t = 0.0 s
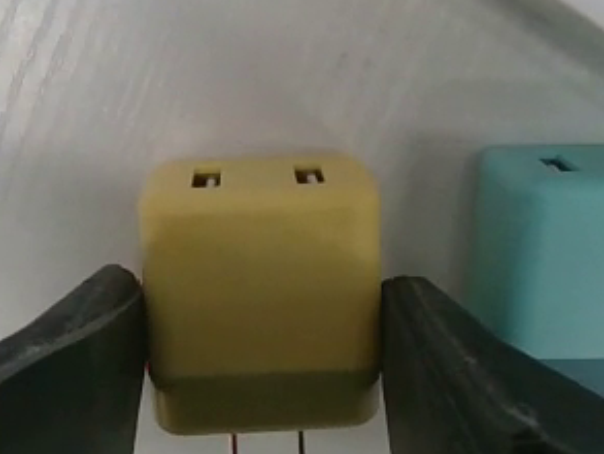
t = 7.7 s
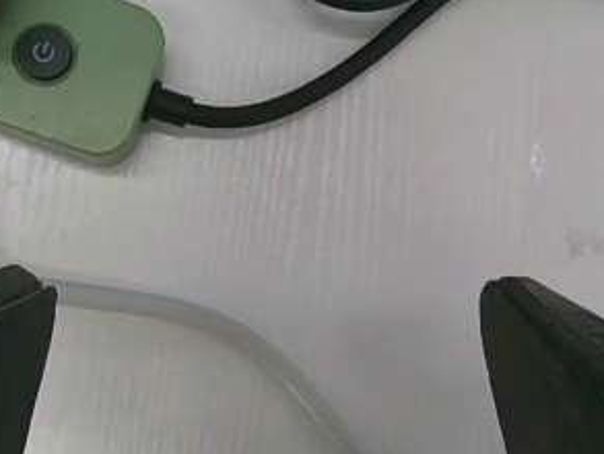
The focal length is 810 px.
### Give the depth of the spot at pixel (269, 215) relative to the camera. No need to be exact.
26 centimetres

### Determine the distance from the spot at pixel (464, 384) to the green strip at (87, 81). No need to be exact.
16 centimetres

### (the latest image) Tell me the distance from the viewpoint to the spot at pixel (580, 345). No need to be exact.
11 centimetres

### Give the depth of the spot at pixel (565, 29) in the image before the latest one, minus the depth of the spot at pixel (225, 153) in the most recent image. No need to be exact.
-11 centimetres

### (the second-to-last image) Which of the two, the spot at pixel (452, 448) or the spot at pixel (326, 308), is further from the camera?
the spot at pixel (326, 308)

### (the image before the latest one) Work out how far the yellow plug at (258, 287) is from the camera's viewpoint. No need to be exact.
13 centimetres

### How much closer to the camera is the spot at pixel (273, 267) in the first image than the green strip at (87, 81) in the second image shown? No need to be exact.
9 centimetres

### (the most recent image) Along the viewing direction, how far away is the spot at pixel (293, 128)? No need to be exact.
26 centimetres

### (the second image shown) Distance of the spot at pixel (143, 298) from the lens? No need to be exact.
25 centimetres

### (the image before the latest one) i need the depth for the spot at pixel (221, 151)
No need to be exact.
15 centimetres

